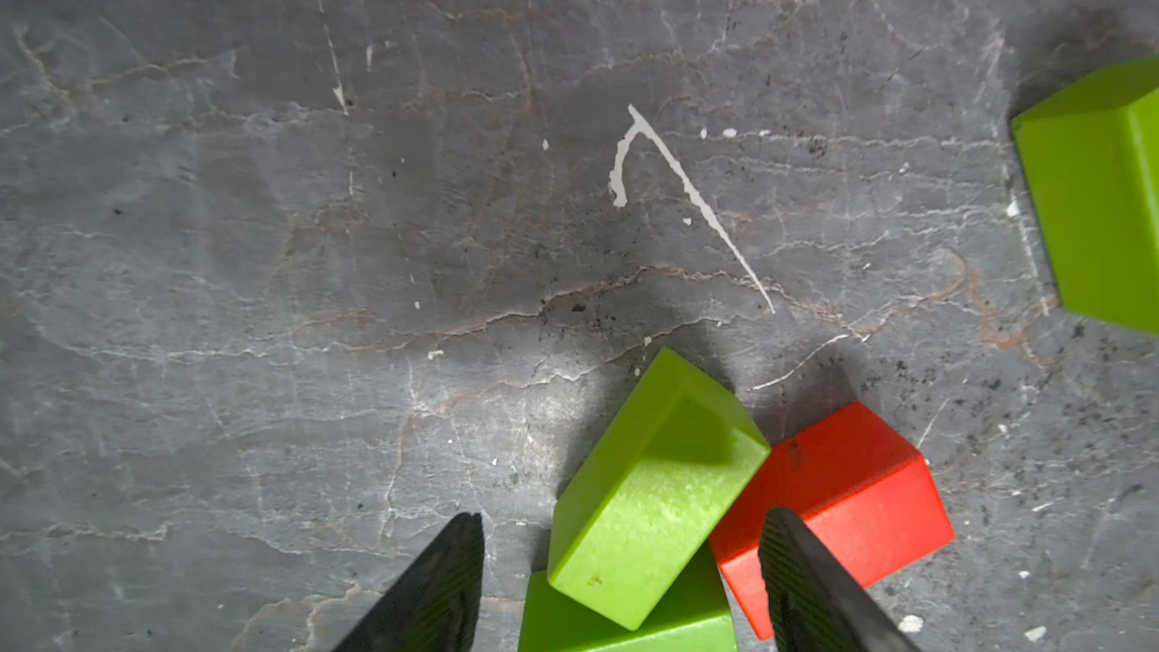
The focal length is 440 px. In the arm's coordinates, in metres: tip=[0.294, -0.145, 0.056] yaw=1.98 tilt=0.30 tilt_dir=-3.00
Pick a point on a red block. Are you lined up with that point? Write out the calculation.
Red block: pixel (849, 474)
Where the gripper would land: (617, 498)
Offset right in the image ≈ 0.063 m
Offset up in the image ≈ 0.000 m
Image right, in the arm's axes = (cos(yaw), sin(yaw)) = (cos(1.98), sin(1.98)) = (-0.398, 0.917)
Image up, in the arm's axes = (-sin(yaw), cos(yaw)) = (-0.917, -0.398)
Move = offset right · image right + offset up · image up = 0.063 · (-0.398, 0.917) + 0.000 · (-0.917, -0.398) = (-0.025, 0.058) m
Target = tip + move = (0.294, -0.145) + (-0.025, 0.058) = (0.269, -0.087) m
Distance to move = √((-0.025)² + 0.058²) = 0.063 m
Lined up (within 0.02 m)? 0.063 ≥ 0.02, so no
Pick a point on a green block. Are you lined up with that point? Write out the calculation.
Green block: pixel (1140, 144)
Where the gripper would land: (617, 498)
Offset right in the image ≈ 0.118 m
Offset up in the image ≈ 0.079 m
Image right, in the arm's axes = (cos(yaw), sin(yaw)) = (cos(1.98), sin(1.98)) = (-0.398, 0.917)
Image up, in the arm's axes = (-sin(yaw), cos(yaw)) = (-0.917, -0.398)
Move = offset right · image right + offset up · image up = 0.118 · (-0.398, 0.917) + 0.079 · (-0.917, -0.398) = (-0.119, 0.077) m
Target = tip + move = (0.294, -0.145) + (-0.119, 0.077) = (0.175, -0.068) m
Distance to move = √((-0.119)² + 0.077²) = 0.142 m
Lined up (within 0.02 m)? 0.142 ≥ 0.02, so no
